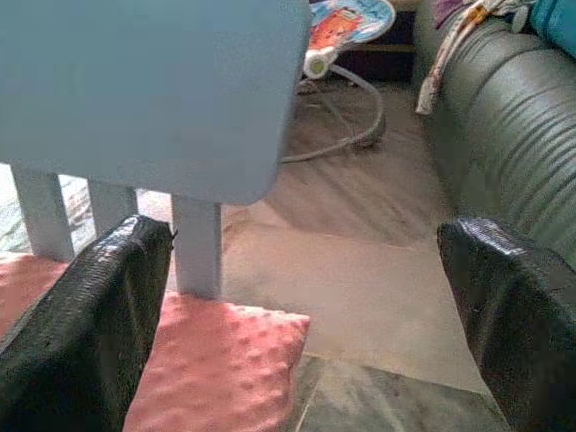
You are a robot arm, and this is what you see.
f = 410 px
- the spot at (314, 425)/the spot at (11, 94) closer to camera: The spot at (11, 94)
- the spot at (149, 394) distance from viewpoint: 33 cm
- shallower of the spot at (466, 420) and the spot at (553, 358): The spot at (553, 358)
- spatial distance the spot at (507, 269) to the spot at (149, 394): 33 cm
- direct distance the spot at (553, 358)–the spot at (11, 94): 44 cm
- spatial distance the spot at (249, 388) to the spot at (466, 420): 52 cm
- the spot at (249, 388) z distance from camera: 35 cm
